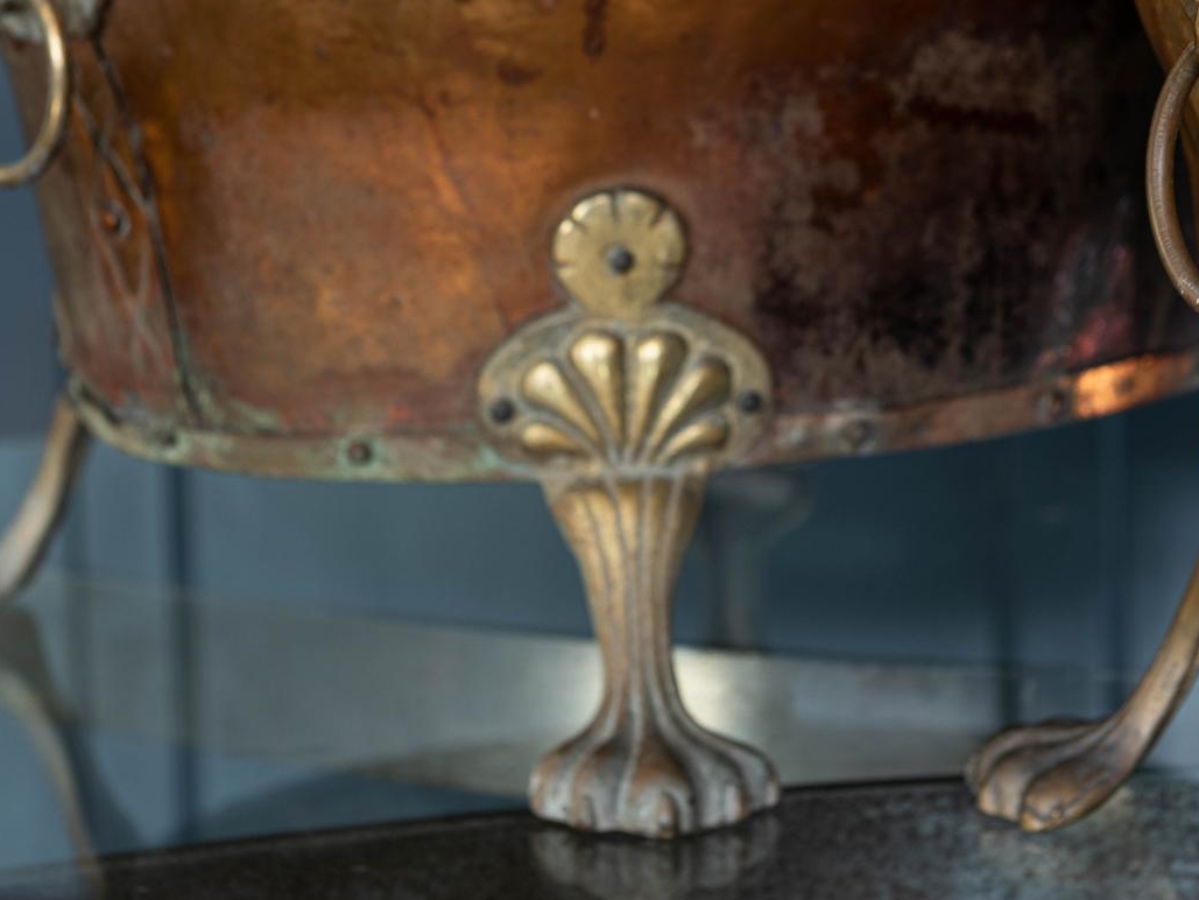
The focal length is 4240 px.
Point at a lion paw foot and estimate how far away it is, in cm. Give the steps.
Position in the image: (650, 781)
Edges: (529, 784), (776, 781)
Span in the image = sqrt((776 - 529)**2 + (784 - 781)**2) = 247 px
True span ~ 7.7 cm
Distance = focal length * true span / span in the image = 4240 * 7.7 / 247 = 132.2 cm
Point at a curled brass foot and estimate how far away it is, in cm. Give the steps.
Position in the image: (636, 674)
Edges: (618, 473), (655, 832)
Span in the image = sqrt((655 - 618)**2 + (832 - 473)**2) = 361 px
True span ~ 11.2 cm
Distance = focal length * true span / span in the image = 4240 * 11.2 / 361 = 131.5 cm
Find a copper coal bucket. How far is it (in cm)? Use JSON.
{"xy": [545, 61], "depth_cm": 127.9}
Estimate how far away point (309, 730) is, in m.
1.486
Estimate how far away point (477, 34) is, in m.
1.274
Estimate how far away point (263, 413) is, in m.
1.341
